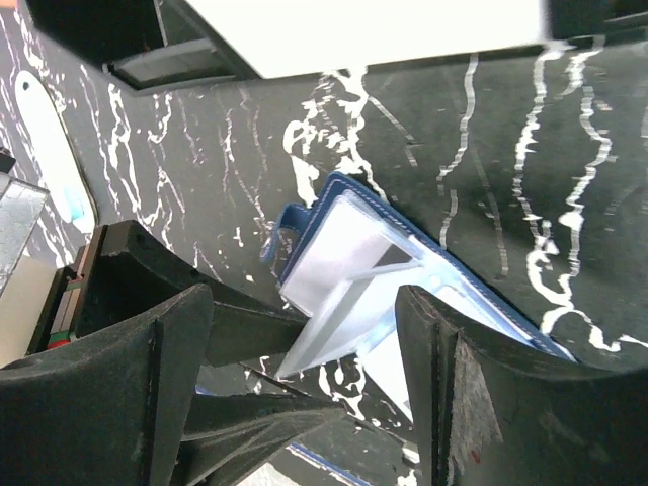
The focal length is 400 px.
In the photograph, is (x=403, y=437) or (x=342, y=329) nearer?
(x=342, y=329)

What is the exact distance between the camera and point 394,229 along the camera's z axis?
0.207m

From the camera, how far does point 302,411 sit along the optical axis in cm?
17.6

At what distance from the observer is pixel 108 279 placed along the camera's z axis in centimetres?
16.1

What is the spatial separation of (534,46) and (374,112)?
74 millimetres

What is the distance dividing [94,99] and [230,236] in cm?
17.9

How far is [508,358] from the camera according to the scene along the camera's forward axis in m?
0.077

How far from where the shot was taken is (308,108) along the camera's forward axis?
0.221 metres

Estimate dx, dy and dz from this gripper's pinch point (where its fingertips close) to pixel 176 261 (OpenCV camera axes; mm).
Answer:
(-61, -10, 37)

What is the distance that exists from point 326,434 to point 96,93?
0.350m

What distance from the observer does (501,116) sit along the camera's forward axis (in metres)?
0.167

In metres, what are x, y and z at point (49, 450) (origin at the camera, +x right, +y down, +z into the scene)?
(-0.042, 0.031, 0.060)

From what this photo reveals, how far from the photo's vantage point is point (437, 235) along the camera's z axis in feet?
0.670

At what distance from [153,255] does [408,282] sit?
0.410ft

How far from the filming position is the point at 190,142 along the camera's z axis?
0.949 ft

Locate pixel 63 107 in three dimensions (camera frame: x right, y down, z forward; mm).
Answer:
(-252, -134, 380)

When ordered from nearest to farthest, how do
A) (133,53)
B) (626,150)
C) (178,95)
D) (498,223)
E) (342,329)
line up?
(626,150) → (498,223) → (342,329) → (133,53) → (178,95)

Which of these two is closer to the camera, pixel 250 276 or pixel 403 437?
pixel 403 437

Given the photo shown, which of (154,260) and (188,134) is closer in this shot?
(154,260)

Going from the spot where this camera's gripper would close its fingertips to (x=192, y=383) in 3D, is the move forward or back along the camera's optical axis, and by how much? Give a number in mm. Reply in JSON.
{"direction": "back", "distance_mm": 24}

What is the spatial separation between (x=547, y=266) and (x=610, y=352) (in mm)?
47

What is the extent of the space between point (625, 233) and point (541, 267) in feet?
0.115

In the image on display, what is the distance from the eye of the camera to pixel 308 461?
1.187 feet

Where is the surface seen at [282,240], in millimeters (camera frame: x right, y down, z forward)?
(-28, -4, 272)

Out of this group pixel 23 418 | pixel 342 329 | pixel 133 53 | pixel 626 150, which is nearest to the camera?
pixel 23 418

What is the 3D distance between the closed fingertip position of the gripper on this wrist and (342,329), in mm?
73

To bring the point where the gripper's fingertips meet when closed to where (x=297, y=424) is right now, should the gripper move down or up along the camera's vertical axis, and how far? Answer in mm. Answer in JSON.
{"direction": "down", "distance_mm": 65}
